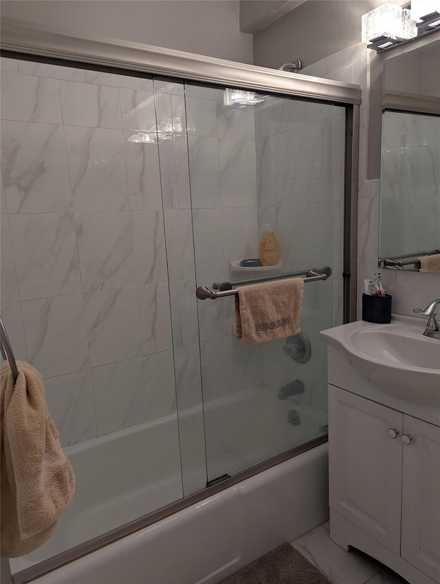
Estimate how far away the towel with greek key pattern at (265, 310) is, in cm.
157.5
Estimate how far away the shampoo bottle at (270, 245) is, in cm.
164.2
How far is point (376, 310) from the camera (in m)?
1.66
